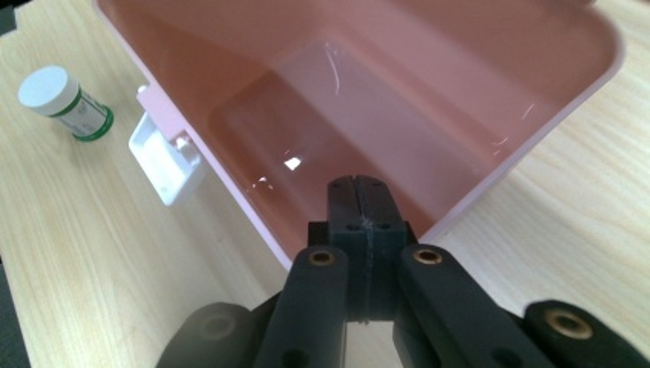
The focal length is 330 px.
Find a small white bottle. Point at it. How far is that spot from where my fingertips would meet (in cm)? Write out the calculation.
Where the fingertips would meet: at (350, 203), depth ~ 11.2 cm
Small white bottle: at (52, 95), depth ~ 25.5 cm
Forward = object depth - fingertip depth = 25.5 - 11.2 = 14.3 cm
Right of the fingertips ~ -21.8 cm
Down from the fingertips ~ -7.4 cm
Total distance = sqrt(forward**2 + right**2 + down**2) = sqrt(14.3**2 + (-21.8)**2 + (-7.4)**2) = 27.1 cm
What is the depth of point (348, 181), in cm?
11.7
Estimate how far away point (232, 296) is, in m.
0.231
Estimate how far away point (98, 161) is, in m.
0.291
